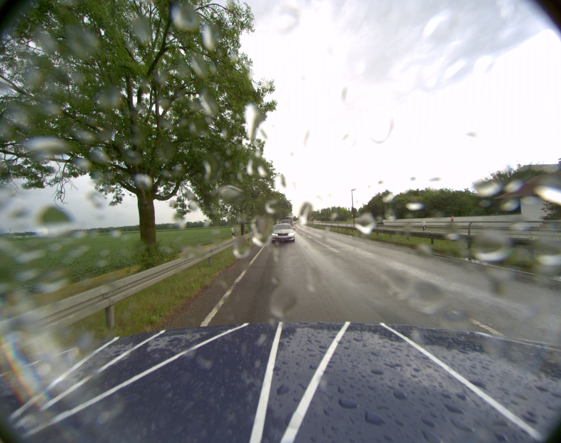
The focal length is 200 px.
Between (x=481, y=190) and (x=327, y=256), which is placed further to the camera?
(x=481, y=190)

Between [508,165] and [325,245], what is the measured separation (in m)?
26.8

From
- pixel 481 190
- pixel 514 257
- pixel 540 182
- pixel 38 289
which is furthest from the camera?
pixel 481 190

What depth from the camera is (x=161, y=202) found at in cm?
959

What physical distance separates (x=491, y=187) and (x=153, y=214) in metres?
33.2

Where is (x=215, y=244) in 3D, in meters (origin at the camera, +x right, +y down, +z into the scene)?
(-9.18, 2.87, 27.19)

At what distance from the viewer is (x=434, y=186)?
28675 millimetres

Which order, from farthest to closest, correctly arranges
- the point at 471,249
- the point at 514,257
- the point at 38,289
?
the point at 38,289 > the point at 471,249 > the point at 514,257

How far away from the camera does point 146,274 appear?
7.79m

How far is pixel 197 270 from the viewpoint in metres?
6.57

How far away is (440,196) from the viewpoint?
23617mm

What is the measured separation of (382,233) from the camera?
14565 mm

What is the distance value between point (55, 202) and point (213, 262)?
314 inches

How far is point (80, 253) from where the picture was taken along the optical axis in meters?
26.9

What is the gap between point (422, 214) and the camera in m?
26.5

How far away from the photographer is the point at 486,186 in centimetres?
2322

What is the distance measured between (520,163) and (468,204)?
19.9 feet

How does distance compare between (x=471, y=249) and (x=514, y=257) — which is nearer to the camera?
(x=514, y=257)

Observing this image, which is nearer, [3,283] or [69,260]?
[3,283]

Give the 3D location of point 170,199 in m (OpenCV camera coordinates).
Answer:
(-5.63, -1.24, 10.02)

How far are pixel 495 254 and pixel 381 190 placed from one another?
1711 inches

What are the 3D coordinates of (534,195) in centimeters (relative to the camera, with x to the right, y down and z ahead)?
(2102, -235, 1635)

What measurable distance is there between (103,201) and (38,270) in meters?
9.30
